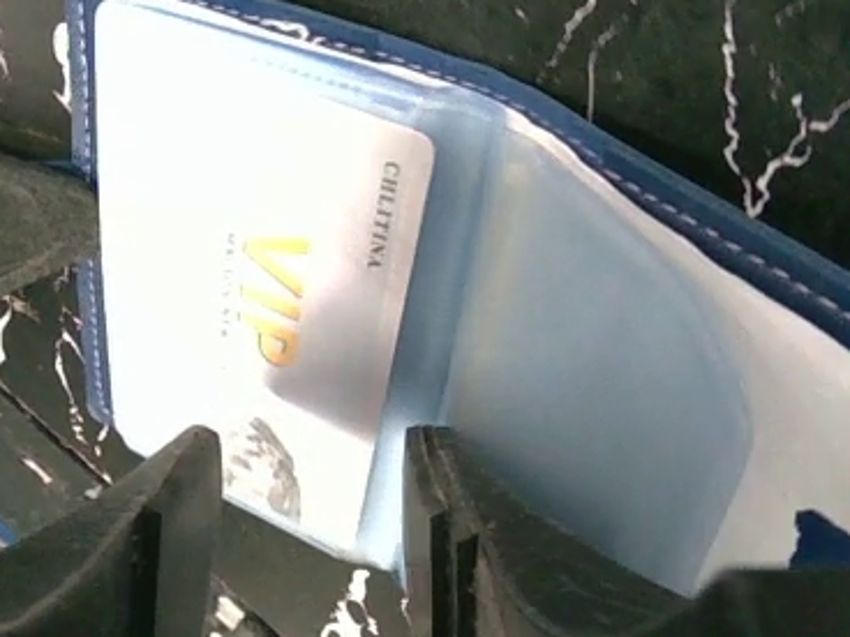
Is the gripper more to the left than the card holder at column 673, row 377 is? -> yes
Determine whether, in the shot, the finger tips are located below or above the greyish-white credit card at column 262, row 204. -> Below.
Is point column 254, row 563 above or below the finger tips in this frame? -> Below.
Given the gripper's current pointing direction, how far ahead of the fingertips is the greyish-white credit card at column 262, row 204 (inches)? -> About 1.1 in.
